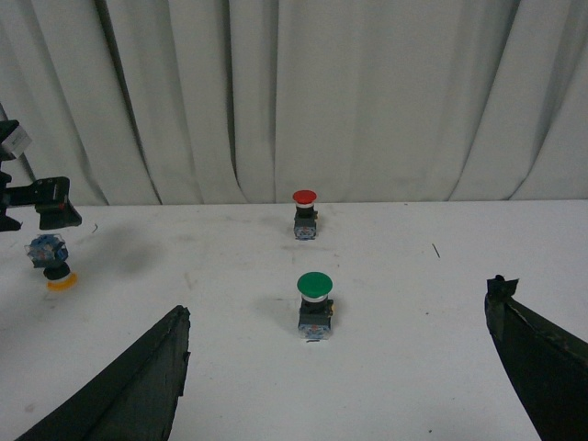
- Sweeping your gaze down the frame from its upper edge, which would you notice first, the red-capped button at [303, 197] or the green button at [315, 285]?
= the red-capped button
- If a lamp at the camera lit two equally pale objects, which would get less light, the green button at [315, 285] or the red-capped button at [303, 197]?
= the red-capped button
